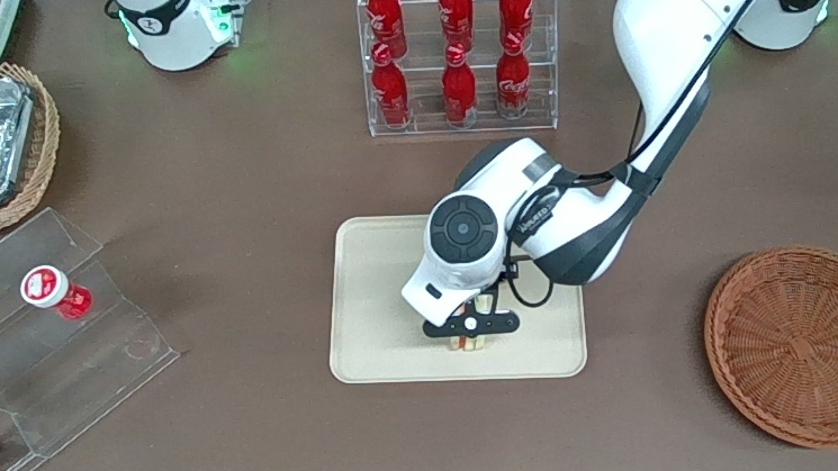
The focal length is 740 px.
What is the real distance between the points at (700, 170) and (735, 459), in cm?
44.9
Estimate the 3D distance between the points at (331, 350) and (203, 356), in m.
0.193
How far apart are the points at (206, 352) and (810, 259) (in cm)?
89.9
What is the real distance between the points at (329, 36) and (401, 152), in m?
0.273
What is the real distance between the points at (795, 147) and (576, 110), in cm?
35.6
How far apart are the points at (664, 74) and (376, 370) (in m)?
0.604
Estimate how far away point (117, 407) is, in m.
1.081
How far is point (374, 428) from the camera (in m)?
1.055
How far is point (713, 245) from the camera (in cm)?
113.9
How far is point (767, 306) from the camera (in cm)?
108.0
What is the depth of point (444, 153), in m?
1.223
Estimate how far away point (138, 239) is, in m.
1.189
